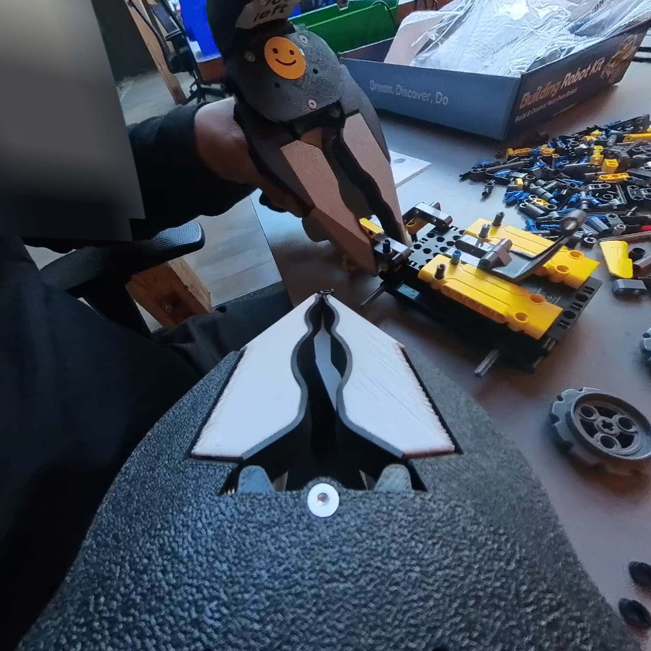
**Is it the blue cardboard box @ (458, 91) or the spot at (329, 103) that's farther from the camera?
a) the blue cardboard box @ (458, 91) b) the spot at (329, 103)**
a

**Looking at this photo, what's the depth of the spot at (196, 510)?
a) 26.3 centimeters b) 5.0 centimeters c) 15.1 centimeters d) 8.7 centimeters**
b

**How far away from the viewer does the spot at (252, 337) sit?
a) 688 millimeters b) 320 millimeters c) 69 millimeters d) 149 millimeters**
b

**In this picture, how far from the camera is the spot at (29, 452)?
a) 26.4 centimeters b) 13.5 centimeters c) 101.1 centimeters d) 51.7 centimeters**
b

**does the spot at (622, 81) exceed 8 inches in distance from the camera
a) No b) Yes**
b

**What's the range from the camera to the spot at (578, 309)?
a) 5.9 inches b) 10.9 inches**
a

